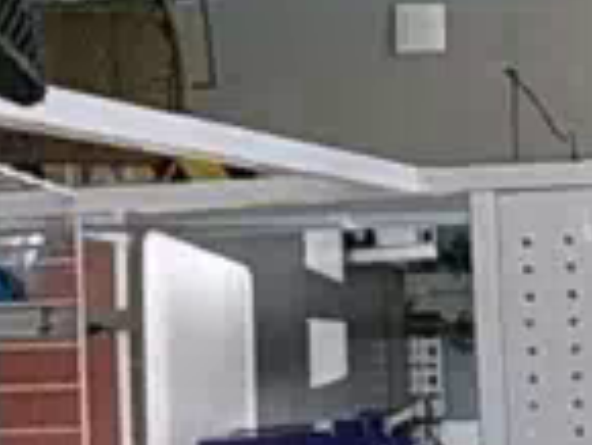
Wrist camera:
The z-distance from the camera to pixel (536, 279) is fifty-three centimetres.
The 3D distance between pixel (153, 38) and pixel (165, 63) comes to five centimetres.
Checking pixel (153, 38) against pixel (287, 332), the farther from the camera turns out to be pixel (287, 332).
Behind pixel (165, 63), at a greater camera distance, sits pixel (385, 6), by fifty-four centimetres.
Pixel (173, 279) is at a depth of one hundred forty-three centimetres.
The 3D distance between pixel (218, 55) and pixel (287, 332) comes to seventy-eight centimetres.
